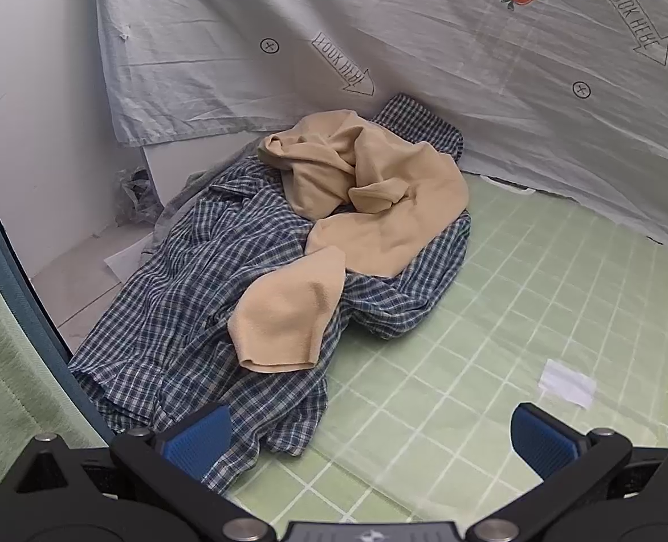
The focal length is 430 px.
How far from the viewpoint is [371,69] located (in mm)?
646

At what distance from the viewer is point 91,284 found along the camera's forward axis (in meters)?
0.501

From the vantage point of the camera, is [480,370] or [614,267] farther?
[614,267]

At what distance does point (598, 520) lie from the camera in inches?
2.00

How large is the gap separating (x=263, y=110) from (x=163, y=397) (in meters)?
0.493

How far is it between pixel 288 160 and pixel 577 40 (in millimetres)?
475

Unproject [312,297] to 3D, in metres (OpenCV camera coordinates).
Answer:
(-0.017, 0.021, 0.332)

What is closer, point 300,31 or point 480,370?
point 480,370

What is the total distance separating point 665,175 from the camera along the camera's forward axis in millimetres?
506

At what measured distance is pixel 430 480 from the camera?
11.58 inches

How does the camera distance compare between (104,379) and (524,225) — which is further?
(524,225)

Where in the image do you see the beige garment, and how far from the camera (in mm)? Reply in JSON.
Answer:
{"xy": [371, 210], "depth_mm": 516}

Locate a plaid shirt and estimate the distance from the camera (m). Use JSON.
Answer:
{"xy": [188, 313], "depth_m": 0.382}

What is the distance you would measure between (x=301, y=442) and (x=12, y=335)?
0.746 ft

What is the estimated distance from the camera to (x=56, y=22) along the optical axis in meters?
0.395

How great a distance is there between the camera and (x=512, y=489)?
11.00 inches

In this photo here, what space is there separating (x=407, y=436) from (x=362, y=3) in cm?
60.6

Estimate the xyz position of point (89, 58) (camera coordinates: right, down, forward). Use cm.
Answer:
(-33.0, -28.9, 45.0)

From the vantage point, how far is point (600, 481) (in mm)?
65
